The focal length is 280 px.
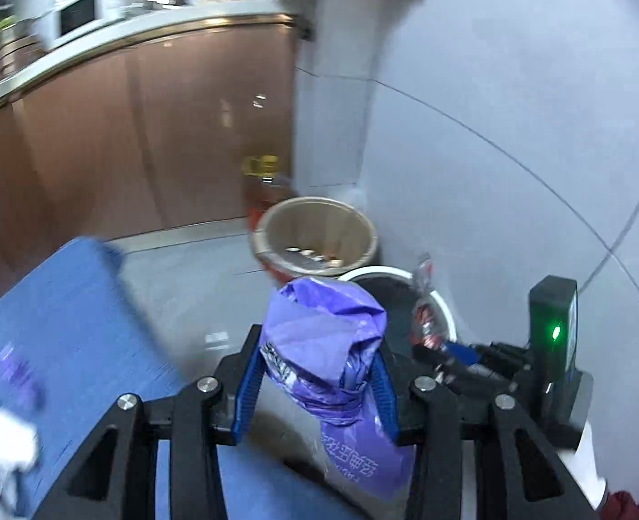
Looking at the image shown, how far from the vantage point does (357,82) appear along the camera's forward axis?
0.548m

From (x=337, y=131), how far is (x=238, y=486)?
0.697m

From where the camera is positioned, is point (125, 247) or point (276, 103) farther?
point (125, 247)

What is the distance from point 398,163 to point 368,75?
0.231 meters

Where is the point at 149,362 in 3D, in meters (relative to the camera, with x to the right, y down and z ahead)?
(-0.158, 0.095, 0.210)

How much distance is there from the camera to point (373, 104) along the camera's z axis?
0.588 m

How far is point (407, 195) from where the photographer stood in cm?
54.8

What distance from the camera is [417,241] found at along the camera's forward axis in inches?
21.50

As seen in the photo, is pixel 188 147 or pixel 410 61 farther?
pixel 188 147

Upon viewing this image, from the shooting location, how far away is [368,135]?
0.650m

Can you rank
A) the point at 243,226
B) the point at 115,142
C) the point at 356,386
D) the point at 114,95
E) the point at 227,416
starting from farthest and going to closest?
the point at 243,226, the point at 115,142, the point at 114,95, the point at 356,386, the point at 227,416

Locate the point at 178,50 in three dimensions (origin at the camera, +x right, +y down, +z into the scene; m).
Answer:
(-0.363, -0.542, 0.494)

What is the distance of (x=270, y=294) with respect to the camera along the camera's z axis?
2.803 feet

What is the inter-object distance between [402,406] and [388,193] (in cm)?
60.4

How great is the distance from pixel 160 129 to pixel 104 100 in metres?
0.210

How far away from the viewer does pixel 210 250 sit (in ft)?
3.153

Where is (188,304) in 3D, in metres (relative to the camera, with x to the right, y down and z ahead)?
(-0.413, 0.140, 0.799)

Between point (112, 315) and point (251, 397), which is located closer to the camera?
point (251, 397)

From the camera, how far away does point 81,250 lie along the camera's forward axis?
0.288m

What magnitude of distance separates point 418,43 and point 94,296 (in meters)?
0.639

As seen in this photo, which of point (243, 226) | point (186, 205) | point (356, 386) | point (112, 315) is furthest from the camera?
point (243, 226)

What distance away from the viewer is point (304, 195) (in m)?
0.797

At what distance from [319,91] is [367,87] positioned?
120mm
